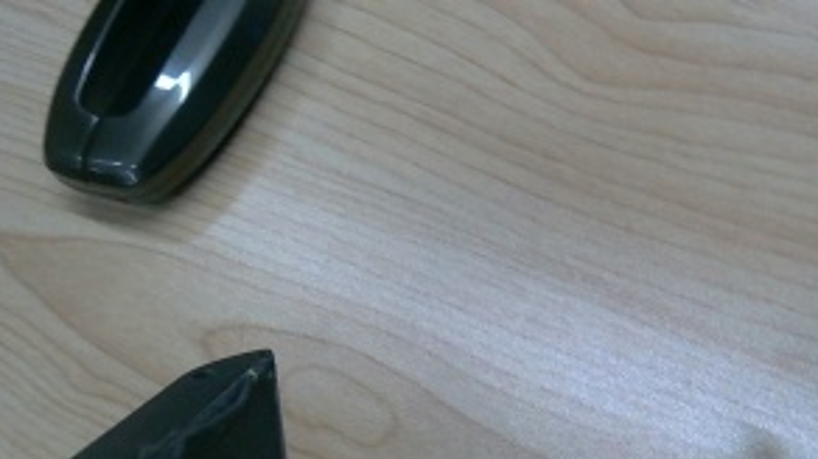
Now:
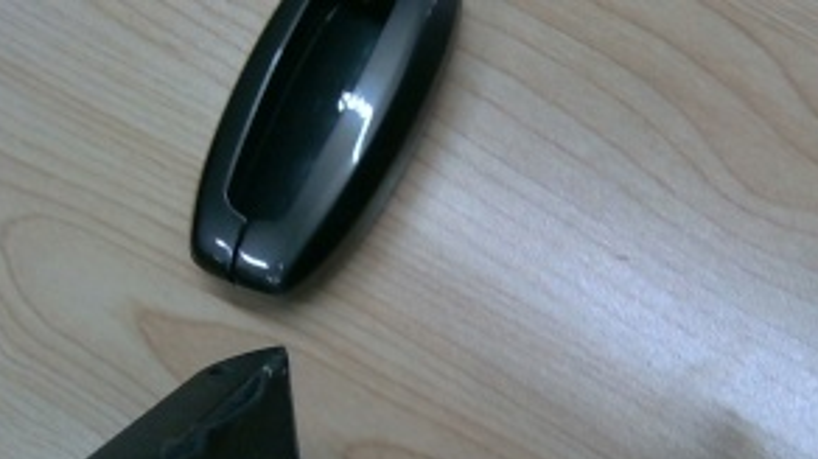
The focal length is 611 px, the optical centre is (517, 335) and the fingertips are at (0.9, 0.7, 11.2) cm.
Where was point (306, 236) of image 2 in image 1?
[158, 130]
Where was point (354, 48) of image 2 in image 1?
out of view
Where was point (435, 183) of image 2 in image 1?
[295, 99]
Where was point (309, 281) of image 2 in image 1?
[166, 180]
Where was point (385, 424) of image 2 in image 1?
[245, 306]
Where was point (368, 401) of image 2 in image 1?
[229, 289]
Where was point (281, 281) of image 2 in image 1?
[136, 178]
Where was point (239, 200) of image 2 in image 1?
[89, 101]
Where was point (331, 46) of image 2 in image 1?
out of view
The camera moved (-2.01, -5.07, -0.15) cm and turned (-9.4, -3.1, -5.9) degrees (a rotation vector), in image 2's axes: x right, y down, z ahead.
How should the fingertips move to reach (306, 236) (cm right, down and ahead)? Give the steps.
In image 1: (158, 130)
Lens distortion: small
Corrected for the turn = (158, 130) rotated by (9.4, 3.1, 5.9) degrees = (205, -18)
Parallax in y = -18 − 236 = -254 px
Pixels from centre = -18 − 335 = -353 px
Depth = (focal length × move down − pixels from centre × move ahead) ÷ parallax = (611 × (-5.07) − (-353) × (-0.15)) ÷ (-254) = (-3097.77 − 52.95) ÷ (-254) = -3150.72 ÷ (-254) = 12.4 cm
Right of the camera = (x − centre x) × depth ÷ focal length = (306 − 517) × 12.4 ÷ 611 = -4.3 cm
Down from the camera = (y − centre y) × depth ÷ focal length = (236 − 335) × 12.4 ÷ 611 = -2.0 cm
Offset = (right, down, depth) − fingertips = (-4.3, -2.0, 12.4) − (0.9, 0.7, 11.2) = (-5.2, -2.7, 1.2) cm
Between the fingers? no
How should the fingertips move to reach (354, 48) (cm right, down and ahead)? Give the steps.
In image 1: out of view, so can't triangulate
Depth ≈ 13.2 cm
Right of the camera = (x − centre x) × depth ÷ focal length = (354 − 517) × 13.2 ÷ 611 = -3.5 cm
Down from the camera = (y − centre y) × depth ÷ focal length = (48 − 335) × 13.2 ÷ 611 = -6.2 cm
Offset = (right, down, depth) − fingertips = (-3.5, -6.2, 13.2) − (0.9, 0.7, 11.2) = (-4.4, -6.9, 2.0) cm
Between the fingers? no
